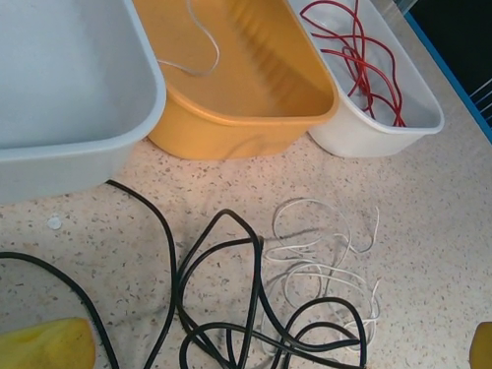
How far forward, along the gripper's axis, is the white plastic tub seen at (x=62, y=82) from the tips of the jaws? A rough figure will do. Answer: 19 cm
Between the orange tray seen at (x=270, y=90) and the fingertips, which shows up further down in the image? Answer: the fingertips
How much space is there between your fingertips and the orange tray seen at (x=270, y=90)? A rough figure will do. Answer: 31 cm
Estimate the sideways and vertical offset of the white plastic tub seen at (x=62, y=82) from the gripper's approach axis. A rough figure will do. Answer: 15 cm left and 3 cm up
